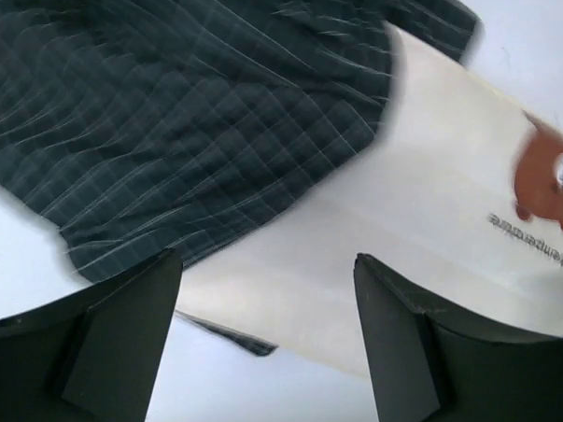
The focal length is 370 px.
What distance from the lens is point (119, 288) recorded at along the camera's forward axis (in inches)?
3.89

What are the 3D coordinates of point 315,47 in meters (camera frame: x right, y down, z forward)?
(0.026, -0.126, 0.284)

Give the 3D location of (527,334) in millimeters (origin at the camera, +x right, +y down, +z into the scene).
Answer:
(46, 23, 68)

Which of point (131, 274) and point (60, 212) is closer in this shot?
point (131, 274)

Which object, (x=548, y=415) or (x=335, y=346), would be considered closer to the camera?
(x=548, y=415)

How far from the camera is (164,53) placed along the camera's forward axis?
0.279 meters

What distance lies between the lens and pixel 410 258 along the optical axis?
302 millimetres

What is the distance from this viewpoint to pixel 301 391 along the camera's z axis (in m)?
0.391

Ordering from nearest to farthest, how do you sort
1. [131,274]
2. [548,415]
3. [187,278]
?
[548,415]
[131,274]
[187,278]

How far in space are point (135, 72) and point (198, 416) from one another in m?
0.337

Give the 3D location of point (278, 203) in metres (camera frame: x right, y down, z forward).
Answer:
(-0.002, -0.005, 0.284)

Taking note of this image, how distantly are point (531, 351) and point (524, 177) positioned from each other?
330mm

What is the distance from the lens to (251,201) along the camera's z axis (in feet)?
0.916

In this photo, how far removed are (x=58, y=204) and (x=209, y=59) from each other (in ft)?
0.534

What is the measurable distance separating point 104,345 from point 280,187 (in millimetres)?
208

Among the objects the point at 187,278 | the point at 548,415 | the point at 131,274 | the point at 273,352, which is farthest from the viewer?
the point at 273,352

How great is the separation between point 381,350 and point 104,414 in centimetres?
7.6

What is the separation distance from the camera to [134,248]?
0.265 meters

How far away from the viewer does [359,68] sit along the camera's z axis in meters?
0.289

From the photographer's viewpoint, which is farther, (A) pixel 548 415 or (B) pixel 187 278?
(B) pixel 187 278

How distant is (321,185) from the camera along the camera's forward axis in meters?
0.291

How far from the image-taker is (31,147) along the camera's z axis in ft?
0.945

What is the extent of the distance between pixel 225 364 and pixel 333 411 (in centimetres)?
13.6
